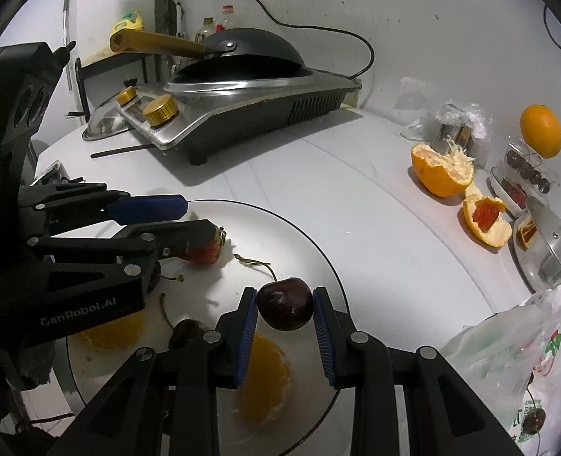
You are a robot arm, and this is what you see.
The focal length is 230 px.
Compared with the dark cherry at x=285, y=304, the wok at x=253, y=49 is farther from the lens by 224mm.
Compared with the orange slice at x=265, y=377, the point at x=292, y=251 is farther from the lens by 55mm.
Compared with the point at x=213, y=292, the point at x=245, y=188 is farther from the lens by 93mm.
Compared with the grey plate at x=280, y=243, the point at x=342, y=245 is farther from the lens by 35mm.
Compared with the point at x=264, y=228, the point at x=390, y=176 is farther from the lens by 113mm.
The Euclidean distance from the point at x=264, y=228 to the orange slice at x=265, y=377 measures 101mm.
